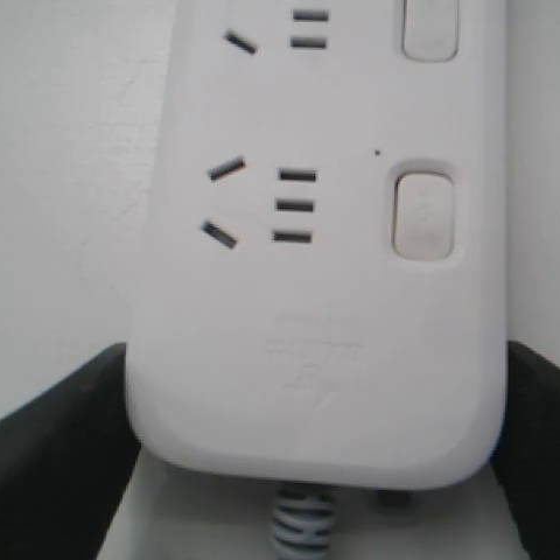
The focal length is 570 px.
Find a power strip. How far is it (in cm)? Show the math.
Position in the image: (319, 338)
Opposite edges: (146, 244), (504, 244)
Span in pixels = 504 - 146 = 358 px
Physical span: about 6.9 cm
Distance = focal length * physical span / span in pixels = 570 * 6.9 / 358 = 11.0 cm
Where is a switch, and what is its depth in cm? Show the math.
Position in the image: (425, 198)
Opposite edges: (424, 173), (424, 260)
Span in pixels = 260 - 173 = 87 px
Physical span: about 1.7 cm
Distance = focal length * physical span / span in pixels = 570 * 1.7 / 87 = 11.1 cm
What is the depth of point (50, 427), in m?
0.084
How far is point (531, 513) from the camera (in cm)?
10.4
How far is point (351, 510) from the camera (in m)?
0.126
